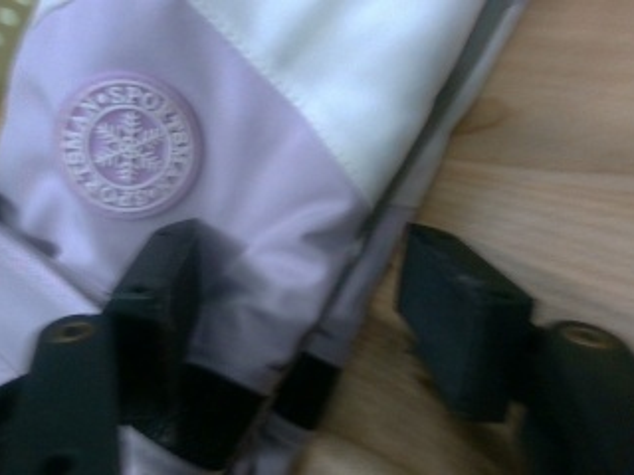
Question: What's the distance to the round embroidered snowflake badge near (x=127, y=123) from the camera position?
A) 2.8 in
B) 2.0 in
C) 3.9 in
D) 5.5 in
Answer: C) 3.9 in

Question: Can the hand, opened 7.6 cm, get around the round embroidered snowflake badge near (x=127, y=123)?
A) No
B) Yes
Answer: B) Yes

